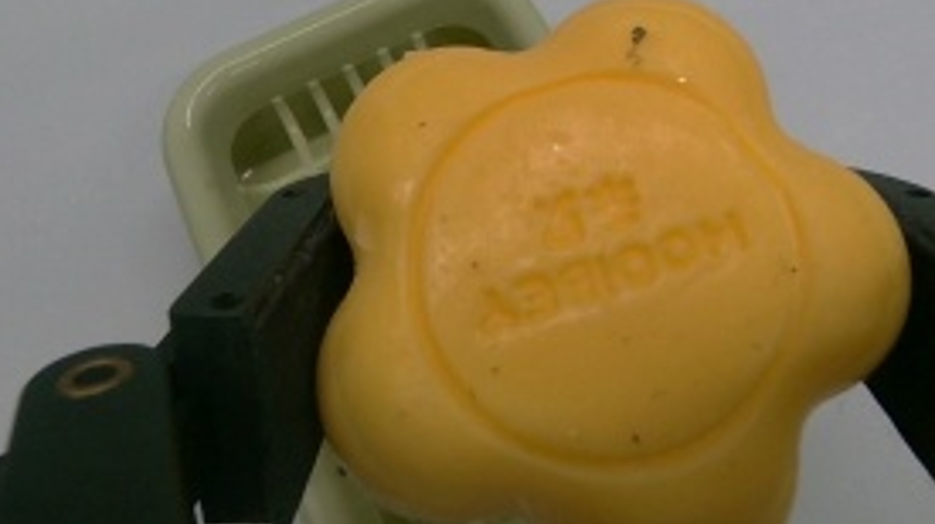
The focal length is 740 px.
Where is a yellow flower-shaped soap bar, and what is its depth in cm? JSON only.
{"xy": [630, 287], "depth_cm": 6.7}
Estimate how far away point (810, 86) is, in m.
0.19
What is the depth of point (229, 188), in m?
0.15
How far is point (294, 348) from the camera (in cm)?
7.4
